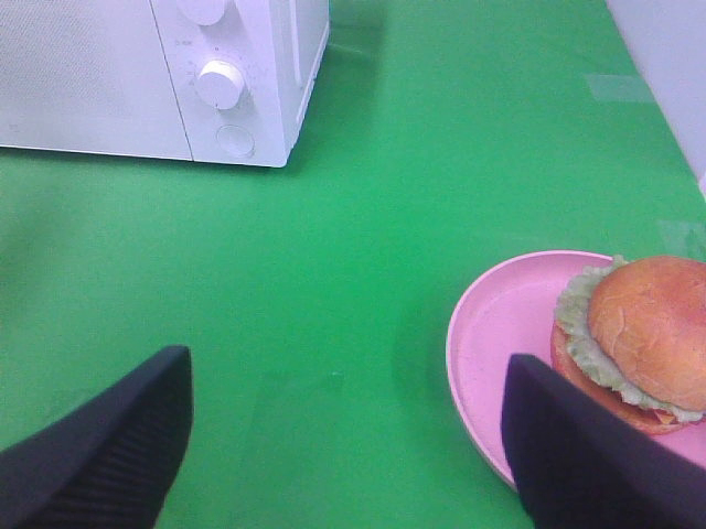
I'm trying to tell which is farther from the camera, pixel (47, 31) or the burger located at (645, 336).
Answer:
pixel (47, 31)
How far does pixel (667, 254) lie from the point of view of this shot? Measure in inches.
Answer:
about 18.9 inches
i need the depth for pixel (468, 44)
Measure in inches.
Answer:
about 28.2 inches
